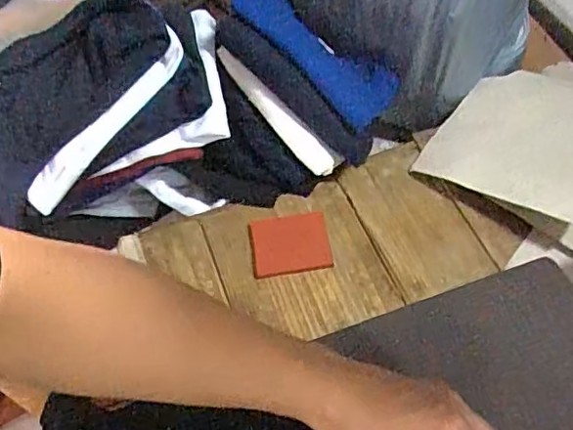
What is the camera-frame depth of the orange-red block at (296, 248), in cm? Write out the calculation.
Edges: (251, 250), (329, 238)
Real size parallel to the image plane ≈ 9.4 cm
Apparent size = √((329 - 251)² + (250 - 238)²) = 79 px
Focal length ≈ 580 px
Distance = focal length × real size / apparent size = 580 × 9.4 / 79 = 69.0 cm
